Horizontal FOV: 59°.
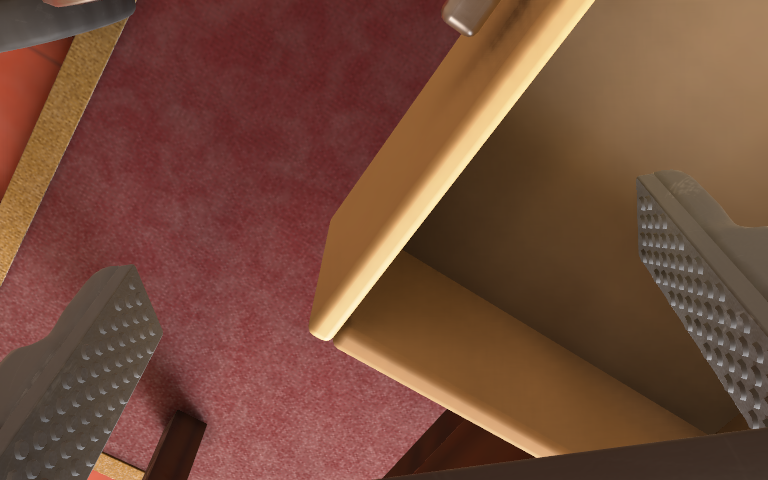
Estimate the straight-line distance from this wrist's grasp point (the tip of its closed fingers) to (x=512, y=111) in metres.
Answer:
0.051

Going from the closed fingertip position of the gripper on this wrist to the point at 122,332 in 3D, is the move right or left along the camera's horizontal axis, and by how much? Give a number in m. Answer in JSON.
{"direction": "left", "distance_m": 0.055}

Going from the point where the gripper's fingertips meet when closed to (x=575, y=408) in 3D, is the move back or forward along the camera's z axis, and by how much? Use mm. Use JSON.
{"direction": "forward", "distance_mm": 21}

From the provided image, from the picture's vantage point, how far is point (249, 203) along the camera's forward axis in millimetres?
1024

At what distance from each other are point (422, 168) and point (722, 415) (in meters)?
0.147

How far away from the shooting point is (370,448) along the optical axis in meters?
1.244

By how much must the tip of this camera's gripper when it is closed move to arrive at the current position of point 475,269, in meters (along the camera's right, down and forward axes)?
(0.026, 0.004, 0.037)

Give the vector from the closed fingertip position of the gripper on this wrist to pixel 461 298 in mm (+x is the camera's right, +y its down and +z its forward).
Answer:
(21, 12, 33)

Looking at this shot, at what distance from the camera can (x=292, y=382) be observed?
1.178 meters

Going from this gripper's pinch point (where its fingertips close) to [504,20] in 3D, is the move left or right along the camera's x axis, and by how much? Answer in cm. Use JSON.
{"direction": "right", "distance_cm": 2.3}

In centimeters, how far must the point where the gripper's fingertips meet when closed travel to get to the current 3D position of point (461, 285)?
4.6

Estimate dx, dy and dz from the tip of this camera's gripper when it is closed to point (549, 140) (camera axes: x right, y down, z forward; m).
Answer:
(0.042, -0.030, 0.020)

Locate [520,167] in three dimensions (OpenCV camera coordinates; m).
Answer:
(0.035, -0.019, 0.176)

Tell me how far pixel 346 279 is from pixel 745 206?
113mm

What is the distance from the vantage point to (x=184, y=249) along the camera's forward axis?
1.062 meters

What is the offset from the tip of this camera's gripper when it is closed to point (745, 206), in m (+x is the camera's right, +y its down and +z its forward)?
(0.096, -0.013, 0.027)

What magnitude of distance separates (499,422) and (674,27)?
10.0 cm

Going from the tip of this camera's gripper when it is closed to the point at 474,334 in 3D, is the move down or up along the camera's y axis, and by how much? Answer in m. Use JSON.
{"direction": "down", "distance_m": 0.020}

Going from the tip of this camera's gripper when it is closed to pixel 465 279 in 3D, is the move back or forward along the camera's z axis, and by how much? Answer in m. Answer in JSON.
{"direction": "forward", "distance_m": 0.039}

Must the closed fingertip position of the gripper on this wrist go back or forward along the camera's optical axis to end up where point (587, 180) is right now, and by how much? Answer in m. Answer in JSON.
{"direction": "forward", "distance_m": 0.024}
